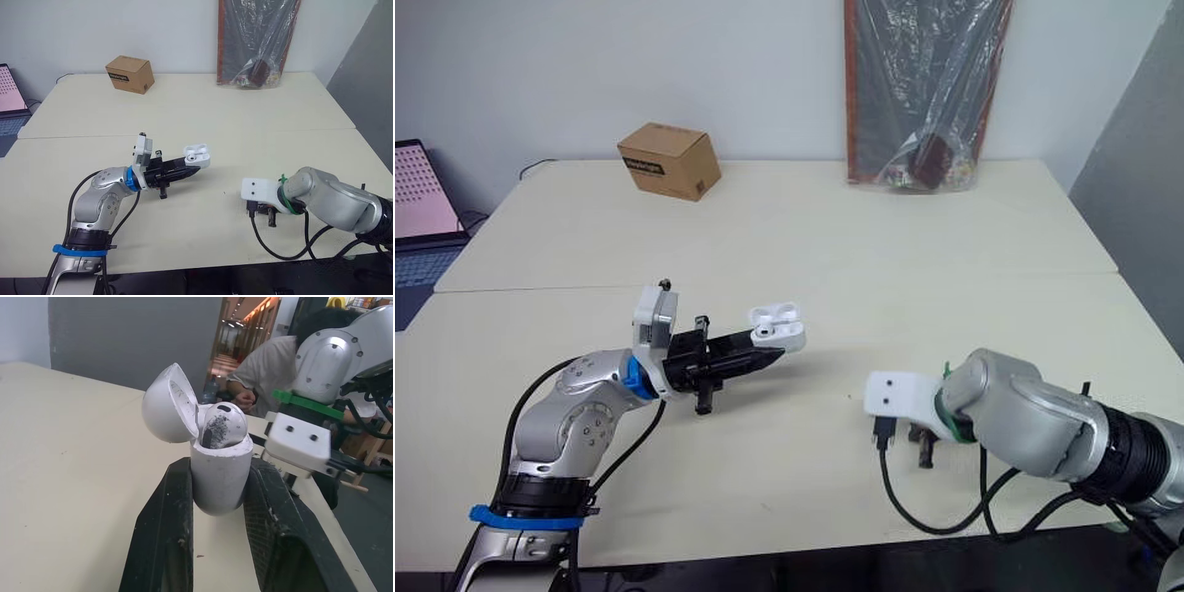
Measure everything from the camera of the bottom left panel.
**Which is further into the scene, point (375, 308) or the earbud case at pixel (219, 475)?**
point (375, 308)

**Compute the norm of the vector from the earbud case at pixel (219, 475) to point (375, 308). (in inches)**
9.6

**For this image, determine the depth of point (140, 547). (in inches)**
2.3

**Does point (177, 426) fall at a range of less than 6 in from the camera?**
yes

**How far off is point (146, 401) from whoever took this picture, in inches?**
2.7

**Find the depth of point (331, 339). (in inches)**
8.6

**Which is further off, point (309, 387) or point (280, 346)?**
point (280, 346)

